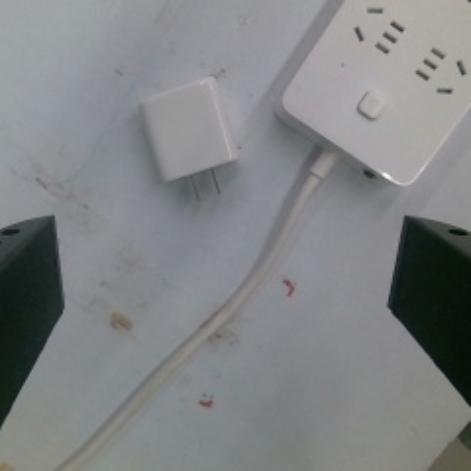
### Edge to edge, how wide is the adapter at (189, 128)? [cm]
4.4 cm.

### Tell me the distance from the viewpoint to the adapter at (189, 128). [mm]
239 mm.

